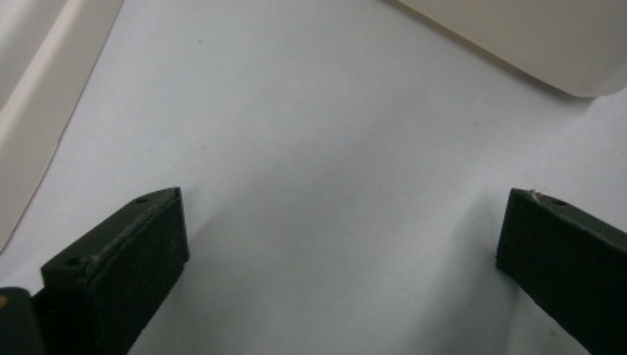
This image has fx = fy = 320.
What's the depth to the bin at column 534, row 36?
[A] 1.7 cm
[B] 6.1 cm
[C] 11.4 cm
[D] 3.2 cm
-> [C] 11.4 cm
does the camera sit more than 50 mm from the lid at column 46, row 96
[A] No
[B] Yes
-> [B] Yes
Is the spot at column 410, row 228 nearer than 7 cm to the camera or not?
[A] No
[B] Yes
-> [A] No
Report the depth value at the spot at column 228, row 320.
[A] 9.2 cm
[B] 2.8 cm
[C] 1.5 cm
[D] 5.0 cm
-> [A] 9.2 cm
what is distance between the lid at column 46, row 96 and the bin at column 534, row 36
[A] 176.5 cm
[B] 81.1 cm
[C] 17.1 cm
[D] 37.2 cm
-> [C] 17.1 cm
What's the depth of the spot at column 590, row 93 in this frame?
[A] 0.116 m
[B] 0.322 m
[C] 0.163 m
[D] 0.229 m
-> [A] 0.116 m
